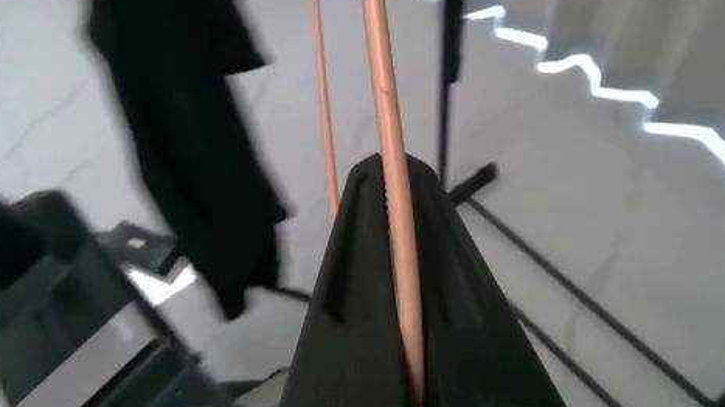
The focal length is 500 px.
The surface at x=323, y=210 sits 1.37 m from the camera.
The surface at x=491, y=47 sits 1.62 m from the camera.
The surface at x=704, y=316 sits 1.11 m from the camera.
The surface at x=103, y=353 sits 0.43 m from the camera.
